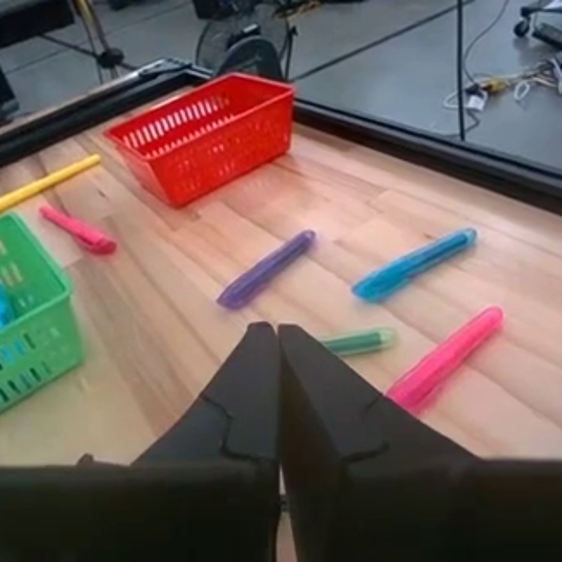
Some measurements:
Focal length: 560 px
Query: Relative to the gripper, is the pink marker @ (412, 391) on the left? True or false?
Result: false
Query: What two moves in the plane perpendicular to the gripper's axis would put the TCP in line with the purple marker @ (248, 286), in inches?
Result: right 0.2 in, down 3.5 in
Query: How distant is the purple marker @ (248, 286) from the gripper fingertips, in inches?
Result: approx. 9.9 in
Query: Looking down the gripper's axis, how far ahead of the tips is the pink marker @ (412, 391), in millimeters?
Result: approx. 125 mm
